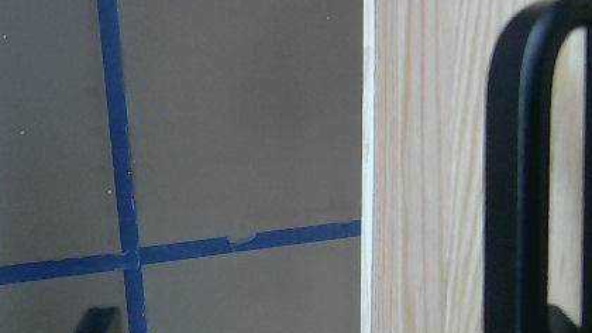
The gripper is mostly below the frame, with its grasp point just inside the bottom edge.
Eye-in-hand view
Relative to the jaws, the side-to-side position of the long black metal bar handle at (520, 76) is 1.5 in right.
